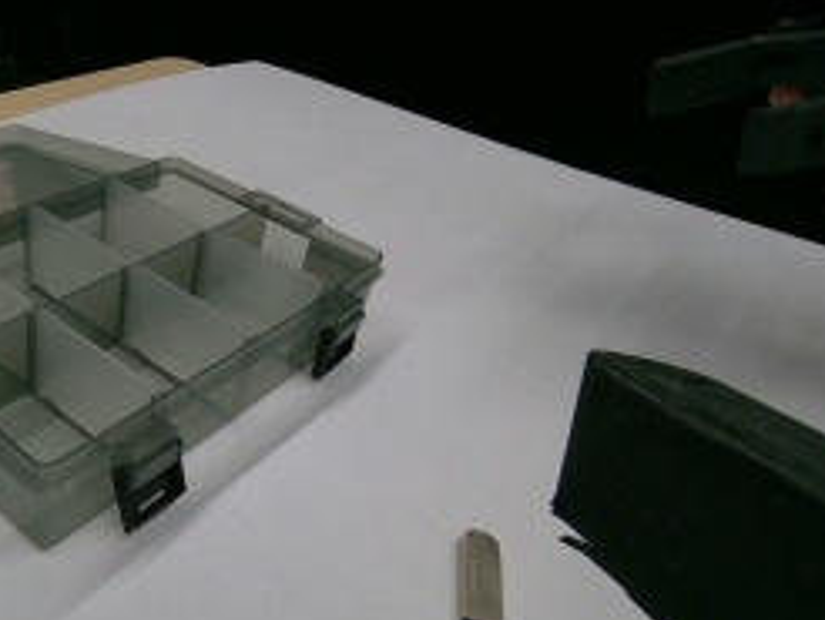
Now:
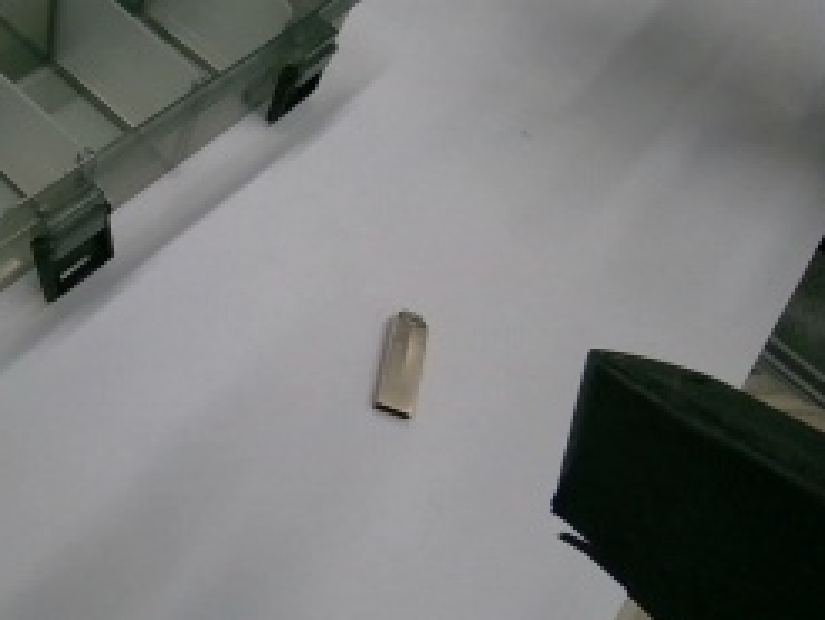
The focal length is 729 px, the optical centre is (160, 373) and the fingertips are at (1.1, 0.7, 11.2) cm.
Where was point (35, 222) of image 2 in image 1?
[115, 453]
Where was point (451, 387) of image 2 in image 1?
[537, 601]
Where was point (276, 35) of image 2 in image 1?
[312, 302]
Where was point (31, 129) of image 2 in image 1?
[111, 378]
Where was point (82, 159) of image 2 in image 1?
[155, 397]
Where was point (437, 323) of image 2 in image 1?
[507, 541]
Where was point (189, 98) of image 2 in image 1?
[244, 350]
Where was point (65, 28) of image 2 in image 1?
[133, 314]
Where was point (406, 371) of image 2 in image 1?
[486, 586]
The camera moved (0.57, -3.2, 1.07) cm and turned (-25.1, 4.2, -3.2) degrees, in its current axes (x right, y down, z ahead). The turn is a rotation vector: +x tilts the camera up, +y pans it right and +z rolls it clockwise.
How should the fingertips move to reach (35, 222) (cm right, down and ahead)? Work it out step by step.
In image 1: (115, 453)
Lens distortion: small
Corrected for the turn = (115, 453) rotated by (25.1, -4.2, 3.2) degrees = (61, 119)
Disparity in y = 119 − 222 = -103 px
Pixels from centre = 119 − 373 = -254 px
Depth = (focal length × move down − pixels from centre × move ahead) / disparity = (729 × (-3.2) − (-254) × 1.07) / (-103) = (-2332.8 − (-271.78)) / (-103) = -2061.02 / (-103) = 20.0 cm
Right of the camera = (x − centre x) × depth / focal length = (35 − 160) × 20.0 / 729 = -3.4 cm
Down from the camera = (y − centre y) × depth / focal length = (222 − 373) × 20.0 / 729 = -4.1 cm
Offset = (right, down, depth) − fingertips = (-3.4, -4.1, 20.0) − (1.1, 0.7, 11.2) = (-4.5, -4.8, 8.8) cm
Is that point where the fingertips would close? no
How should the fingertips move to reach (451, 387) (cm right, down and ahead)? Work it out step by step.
In image 1: (537, 601)
Lens distortion: small
Corrected for the turn = (537, 601) rotated by (25.1, -4.2, 3.2) degrees = (454, 290)
Disparity in y = 290 − 387 = -97 px
Pixels from centre = 290 − 373 = -83 px
Depth = (focal length × move down − pixels from centre × move ahead) / disparity = (729 × (-3.2) − (-83) × 1.07) / (-97) = (-2332.8 − (-88.81)) / (-97) = -2243.99 / (-97) = 23.1 cm
Right of the camera = (x − centre x) × depth / focal length = (451 − 160) × 23.1 / 729 = 9.2 cm
Down from the camera = (y − centre y) × depth / focal length = (387 − 373) × 23.1 / 729 = 0.4 cm
Offset = (right, down, depth) − fingertips = (9.2, 0.4, 23.1) − (1.1, 0.7, 11.2) = (8.1, -0.3, 11.9) cm
Is that point where the fingertips would close? no
